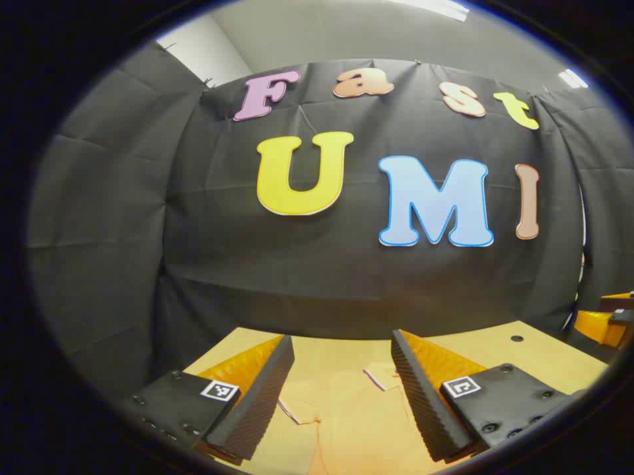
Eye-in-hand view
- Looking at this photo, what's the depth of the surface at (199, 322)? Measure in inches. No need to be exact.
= 29
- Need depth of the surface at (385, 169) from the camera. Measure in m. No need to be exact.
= 0.65
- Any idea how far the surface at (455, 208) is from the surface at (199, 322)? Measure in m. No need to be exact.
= 1.11
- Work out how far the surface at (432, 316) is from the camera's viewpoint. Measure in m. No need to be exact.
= 0.60
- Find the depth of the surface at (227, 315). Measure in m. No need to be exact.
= 0.72
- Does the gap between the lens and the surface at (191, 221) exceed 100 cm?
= nope
